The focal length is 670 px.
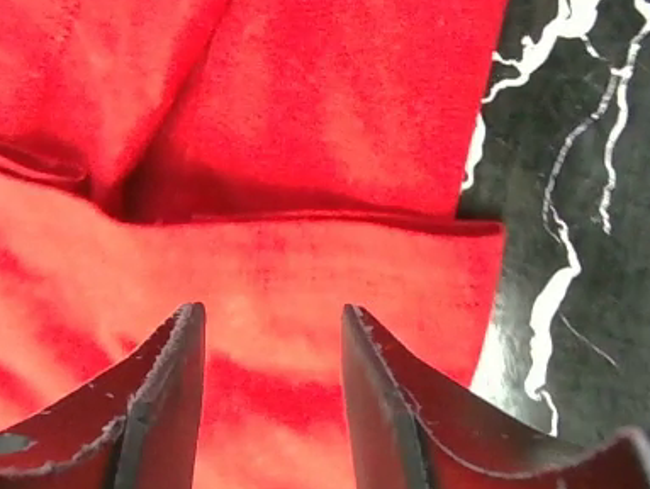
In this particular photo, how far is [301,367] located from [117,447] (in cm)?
15.8

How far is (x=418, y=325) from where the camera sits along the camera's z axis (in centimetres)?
22.6

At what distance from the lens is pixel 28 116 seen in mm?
226

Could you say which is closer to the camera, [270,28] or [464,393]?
[464,393]

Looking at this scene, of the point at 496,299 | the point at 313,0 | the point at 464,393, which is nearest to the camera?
the point at 464,393

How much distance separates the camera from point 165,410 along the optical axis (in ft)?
0.314

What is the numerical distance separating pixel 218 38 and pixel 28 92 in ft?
0.237

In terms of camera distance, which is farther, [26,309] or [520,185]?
[26,309]

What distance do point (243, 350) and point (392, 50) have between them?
0.110m

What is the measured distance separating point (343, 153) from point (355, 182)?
0.034 ft

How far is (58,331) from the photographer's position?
0.780ft

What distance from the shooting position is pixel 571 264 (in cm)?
21.9

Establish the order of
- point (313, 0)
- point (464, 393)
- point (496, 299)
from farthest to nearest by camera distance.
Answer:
point (496, 299)
point (313, 0)
point (464, 393)

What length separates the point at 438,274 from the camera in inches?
8.59

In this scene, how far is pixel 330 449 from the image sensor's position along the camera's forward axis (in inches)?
9.19

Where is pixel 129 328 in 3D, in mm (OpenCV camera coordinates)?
(-69, 29, 230)

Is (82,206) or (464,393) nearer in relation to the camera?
(464,393)

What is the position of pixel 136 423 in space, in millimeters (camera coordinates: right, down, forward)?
(-24, 22, 82)

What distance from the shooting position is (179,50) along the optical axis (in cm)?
20.2

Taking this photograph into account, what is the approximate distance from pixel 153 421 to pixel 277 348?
0.142m

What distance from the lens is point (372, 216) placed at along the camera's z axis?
215 millimetres

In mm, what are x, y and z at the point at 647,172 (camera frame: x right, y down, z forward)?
(96, -22, 205)

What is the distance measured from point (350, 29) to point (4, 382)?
7.36 inches
